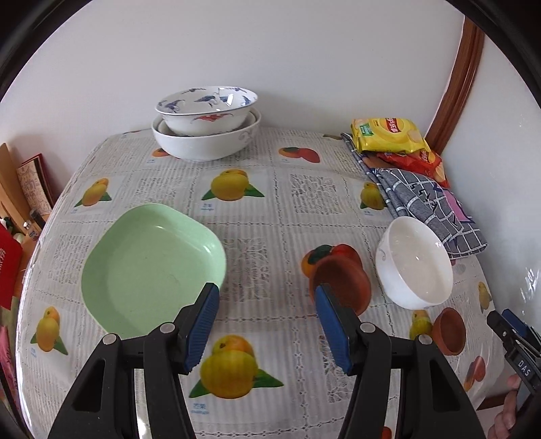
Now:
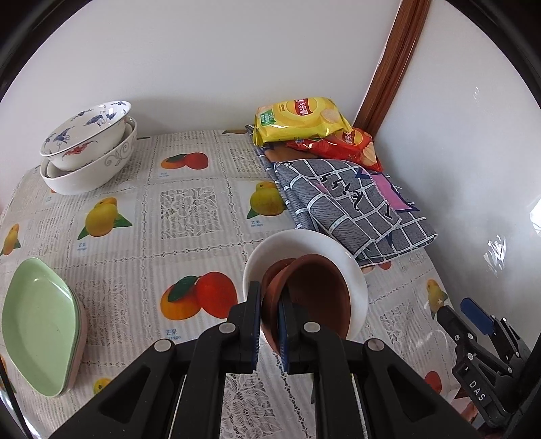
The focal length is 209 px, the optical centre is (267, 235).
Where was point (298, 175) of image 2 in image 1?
[398, 180]
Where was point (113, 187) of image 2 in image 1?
[234, 162]
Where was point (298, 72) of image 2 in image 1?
[384, 93]
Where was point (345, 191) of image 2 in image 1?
[427, 199]
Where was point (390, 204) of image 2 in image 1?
[456, 215]
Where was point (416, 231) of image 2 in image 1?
[473, 239]
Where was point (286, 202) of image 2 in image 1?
[387, 200]
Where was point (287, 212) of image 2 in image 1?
[387, 209]
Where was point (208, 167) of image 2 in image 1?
[321, 162]
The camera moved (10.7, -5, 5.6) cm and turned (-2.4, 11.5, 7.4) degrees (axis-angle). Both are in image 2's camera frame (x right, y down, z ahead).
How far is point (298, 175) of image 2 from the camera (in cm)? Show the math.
Match in image 1: (398, 180)
Lens distortion: too large to triangulate
Estimated depth: about 27.8 cm
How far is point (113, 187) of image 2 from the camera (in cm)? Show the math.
Match in image 1: (234, 162)
Lens distortion: too large to triangulate
Estimated depth: about 25.8 cm
